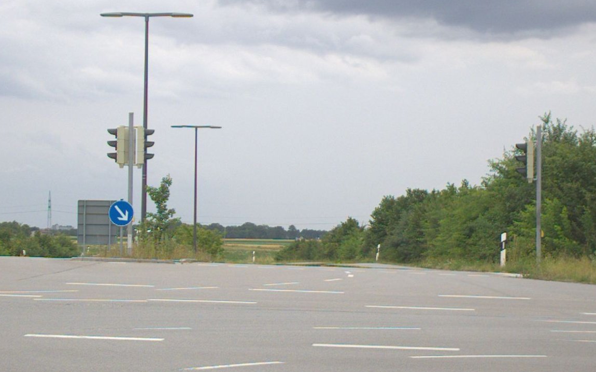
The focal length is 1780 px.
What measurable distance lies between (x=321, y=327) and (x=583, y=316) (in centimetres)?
520

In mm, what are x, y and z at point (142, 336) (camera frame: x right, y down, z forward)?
(-1611, 1548, 18354)

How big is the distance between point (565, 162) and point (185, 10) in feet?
42.3

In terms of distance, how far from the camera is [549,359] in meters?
17.3

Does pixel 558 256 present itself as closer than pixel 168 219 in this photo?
Yes

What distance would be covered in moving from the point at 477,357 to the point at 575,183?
110 feet

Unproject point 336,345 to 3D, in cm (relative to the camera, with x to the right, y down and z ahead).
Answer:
(39, 160, 1793)

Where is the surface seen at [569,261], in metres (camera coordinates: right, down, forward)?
(5.97, 1.65, 39.15)

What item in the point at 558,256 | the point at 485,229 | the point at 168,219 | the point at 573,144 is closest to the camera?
the point at 558,256

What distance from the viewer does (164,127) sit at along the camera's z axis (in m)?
43.7

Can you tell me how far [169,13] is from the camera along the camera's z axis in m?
49.1

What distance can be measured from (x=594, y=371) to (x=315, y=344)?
315cm

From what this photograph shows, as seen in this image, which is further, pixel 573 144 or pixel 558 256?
pixel 573 144

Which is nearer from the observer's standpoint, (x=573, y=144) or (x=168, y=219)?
(x=168, y=219)

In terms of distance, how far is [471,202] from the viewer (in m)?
68.7

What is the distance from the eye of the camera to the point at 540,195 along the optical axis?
2129 inches

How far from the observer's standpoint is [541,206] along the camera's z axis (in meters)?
54.4

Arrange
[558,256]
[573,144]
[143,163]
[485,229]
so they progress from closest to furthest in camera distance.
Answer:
[558,256], [143,163], [573,144], [485,229]

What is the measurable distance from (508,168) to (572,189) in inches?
344

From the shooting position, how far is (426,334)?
19.5 m

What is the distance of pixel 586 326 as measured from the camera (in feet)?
71.4

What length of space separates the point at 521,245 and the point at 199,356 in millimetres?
31369

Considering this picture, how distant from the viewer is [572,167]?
51052 mm
